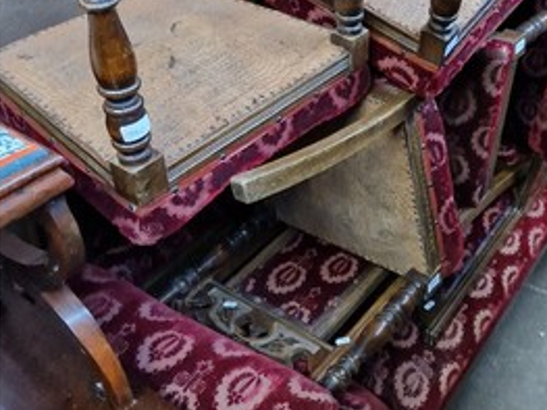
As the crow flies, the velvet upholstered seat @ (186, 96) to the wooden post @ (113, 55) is 239 mm.
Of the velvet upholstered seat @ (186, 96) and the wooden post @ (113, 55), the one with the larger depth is the velvet upholstered seat.
